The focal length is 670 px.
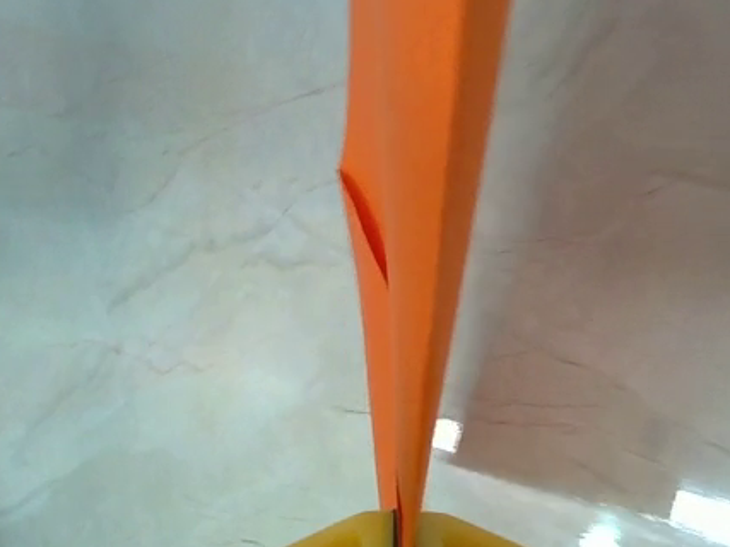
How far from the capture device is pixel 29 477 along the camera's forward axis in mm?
350

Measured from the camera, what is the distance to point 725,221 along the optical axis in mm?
142

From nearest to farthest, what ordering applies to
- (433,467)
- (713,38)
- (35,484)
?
(713,38) < (433,467) < (35,484)

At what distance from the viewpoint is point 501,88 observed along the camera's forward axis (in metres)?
0.170

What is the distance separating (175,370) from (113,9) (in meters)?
0.141

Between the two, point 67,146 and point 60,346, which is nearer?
point 67,146

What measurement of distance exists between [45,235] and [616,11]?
10.35 inches

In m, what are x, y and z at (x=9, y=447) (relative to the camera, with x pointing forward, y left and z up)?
(0.360, 0.189, -0.092)

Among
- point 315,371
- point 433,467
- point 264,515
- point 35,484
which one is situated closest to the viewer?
point 433,467

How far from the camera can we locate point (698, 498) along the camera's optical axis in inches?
5.91

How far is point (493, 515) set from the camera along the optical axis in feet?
0.605

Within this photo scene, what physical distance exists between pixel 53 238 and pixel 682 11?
26.9cm

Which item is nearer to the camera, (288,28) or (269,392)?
(288,28)

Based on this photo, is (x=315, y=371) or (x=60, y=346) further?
(x=60, y=346)

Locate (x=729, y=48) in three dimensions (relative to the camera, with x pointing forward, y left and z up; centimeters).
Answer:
(13.8, -7.6, 4.7)

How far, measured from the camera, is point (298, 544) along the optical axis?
0.078m

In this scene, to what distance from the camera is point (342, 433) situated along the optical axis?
0.707 ft

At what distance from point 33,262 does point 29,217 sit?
0.021 metres

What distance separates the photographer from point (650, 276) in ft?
0.499

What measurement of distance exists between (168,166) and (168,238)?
0.088 feet

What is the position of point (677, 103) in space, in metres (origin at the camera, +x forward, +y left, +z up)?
(0.145, -0.069, 0.037)

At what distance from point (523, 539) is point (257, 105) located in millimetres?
156

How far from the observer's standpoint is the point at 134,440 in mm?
288
